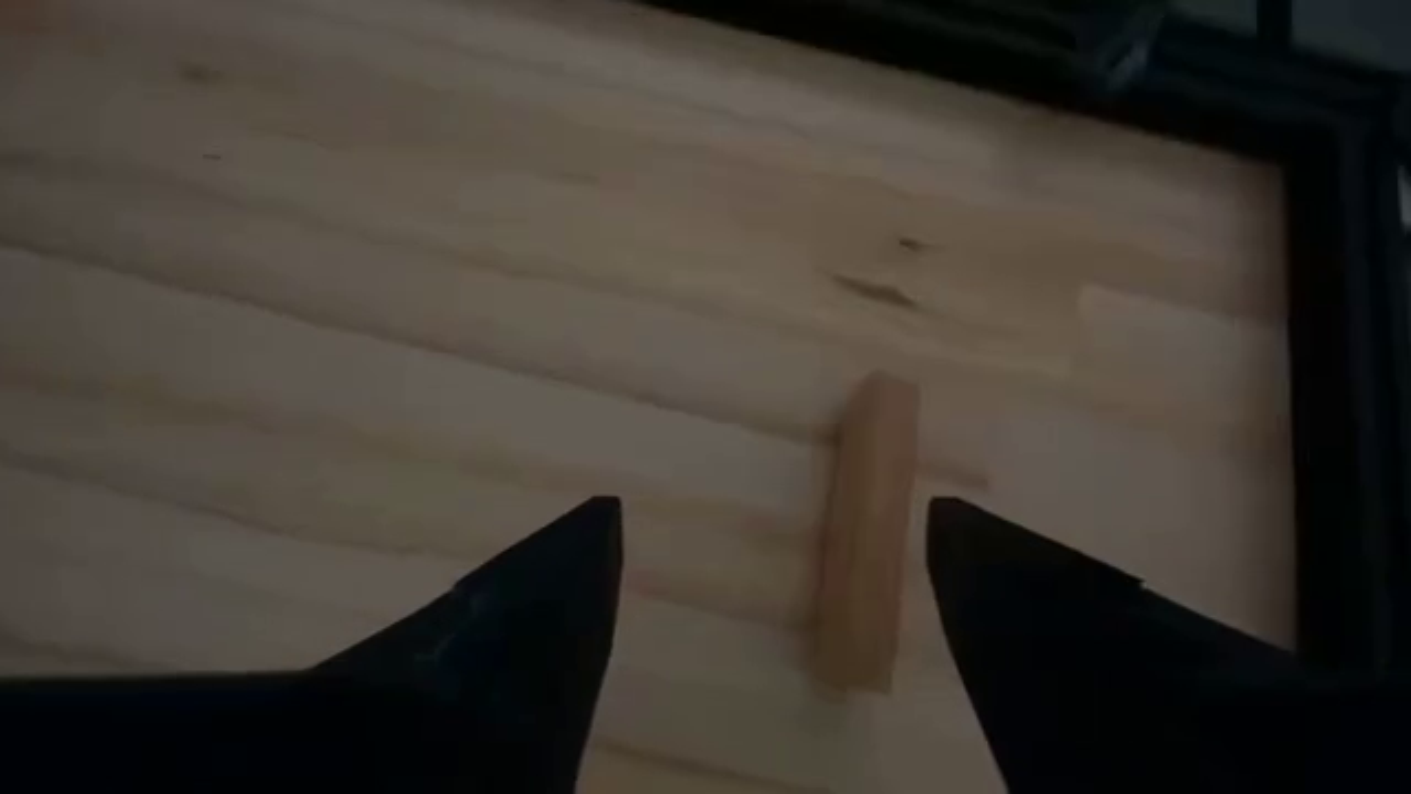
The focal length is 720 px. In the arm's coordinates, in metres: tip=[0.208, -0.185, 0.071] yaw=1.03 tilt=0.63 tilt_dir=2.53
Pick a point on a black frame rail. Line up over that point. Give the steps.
Black frame rail: pixel (1323, 376)
Going straight down, the gripper lands at: (735, 554)
Error right in the image ~ 0.175 m
Error up in the image ~ 0.054 m
Image right, in the arm's axes = (cos(yaw), sin(yaw)) = (cos(1.03), sin(1.03)) = (0.515, 0.857)
Image up, in the arm's axes = (-sin(yaw), cos(yaw)) = (-0.857, 0.515)
Move = error right * image right + error up * image up = 0.175 * (0.515, 0.857) + 0.054 * (-0.857, 0.515) = (0.044, 0.178) m
Target = tip + move = (0.208, -0.185) + (0.044, 0.178) = (0.252, -0.007) m
Distance to move = sqrt(0.044**2 + 0.178**2) = 0.183 m
Lined up before the move (within 0.02 m)? 0.183 >= 0.02, so no
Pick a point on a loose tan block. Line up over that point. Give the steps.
Loose tan block: pixel (865, 530)
Going straight down, the gripper lands at: (735, 554)
Error right in the image ~ 0.032 m
Error up in the image ~ 0.007 m
Image right, in the arm's axes = (cos(yaw), sin(yaw)) = (cos(1.03), sin(1.03)) = (0.515, 0.857)
Image up, in the arm's axes = (-sin(yaw), cos(yaw)) = (-0.857, 0.515)
Move = error right * image right + error up * image up = 0.032 * (0.515, 0.857) + 0.007 * (-0.857, 0.515) = (0.010, 0.031) m
Target = tip + move = (0.208, -0.185) + (0.010, 0.031) = (0.218, -0.154) m
Distance to move = sqrt(0.010**2 + 0.031**2) = 0.033 m
Lined up before the move (within 0.02 m)? 0.033 >= 0.02, so no
